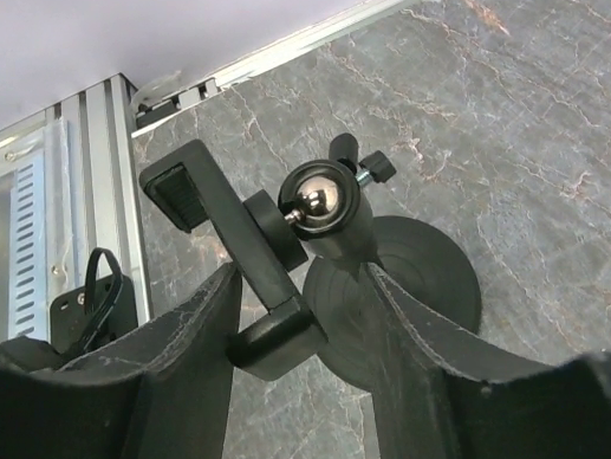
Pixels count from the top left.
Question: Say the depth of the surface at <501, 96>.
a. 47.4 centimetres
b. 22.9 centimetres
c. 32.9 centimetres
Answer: c

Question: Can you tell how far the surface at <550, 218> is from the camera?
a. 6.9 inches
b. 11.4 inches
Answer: b

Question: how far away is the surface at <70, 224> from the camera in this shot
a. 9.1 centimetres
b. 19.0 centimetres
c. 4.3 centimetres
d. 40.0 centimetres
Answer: d

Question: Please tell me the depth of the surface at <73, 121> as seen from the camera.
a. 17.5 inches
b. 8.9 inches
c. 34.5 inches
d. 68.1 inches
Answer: a

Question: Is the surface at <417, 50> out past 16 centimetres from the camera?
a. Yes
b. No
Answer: a

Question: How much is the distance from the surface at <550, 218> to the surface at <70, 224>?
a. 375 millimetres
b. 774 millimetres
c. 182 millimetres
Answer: a

